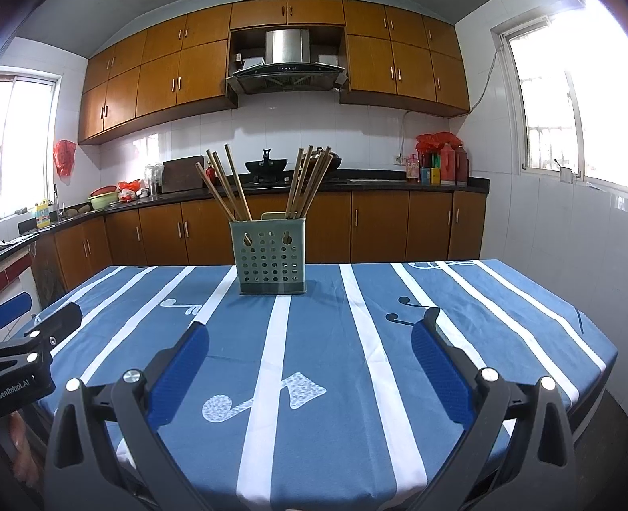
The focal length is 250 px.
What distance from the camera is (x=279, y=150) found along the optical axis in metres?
1.903

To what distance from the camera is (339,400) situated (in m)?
0.222

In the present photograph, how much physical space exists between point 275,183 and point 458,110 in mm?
1698

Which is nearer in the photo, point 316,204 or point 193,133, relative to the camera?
point 316,204

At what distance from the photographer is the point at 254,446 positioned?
0.166 metres

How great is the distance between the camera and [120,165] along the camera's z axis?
5.778 feet

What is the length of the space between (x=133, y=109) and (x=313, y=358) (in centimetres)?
220.9

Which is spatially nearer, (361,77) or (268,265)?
(268,265)

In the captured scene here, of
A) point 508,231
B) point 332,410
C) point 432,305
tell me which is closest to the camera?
point 332,410

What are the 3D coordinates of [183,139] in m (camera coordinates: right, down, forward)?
(-1.148, -1.026, 1.785)

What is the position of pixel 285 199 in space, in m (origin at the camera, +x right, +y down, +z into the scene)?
(-0.173, -0.345, 1.493)

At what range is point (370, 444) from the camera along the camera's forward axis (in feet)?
0.553

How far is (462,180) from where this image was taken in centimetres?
174.3

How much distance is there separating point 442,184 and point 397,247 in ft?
2.103

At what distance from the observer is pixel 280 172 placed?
5.518 ft

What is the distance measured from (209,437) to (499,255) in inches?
80.11

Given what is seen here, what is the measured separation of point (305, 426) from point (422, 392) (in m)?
0.129

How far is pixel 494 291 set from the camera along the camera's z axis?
42.1cm

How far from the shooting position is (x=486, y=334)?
0.296 m

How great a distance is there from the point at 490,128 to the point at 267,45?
1844 millimetres

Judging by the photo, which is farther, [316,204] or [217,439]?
[316,204]

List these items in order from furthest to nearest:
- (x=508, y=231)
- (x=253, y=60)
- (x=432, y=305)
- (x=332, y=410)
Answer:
1. (x=253, y=60)
2. (x=508, y=231)
3. (x=432, y=305)
4. (x=332, y=410)

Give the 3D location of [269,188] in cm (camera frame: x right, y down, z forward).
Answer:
(-27.1, -40.7, 145.4)
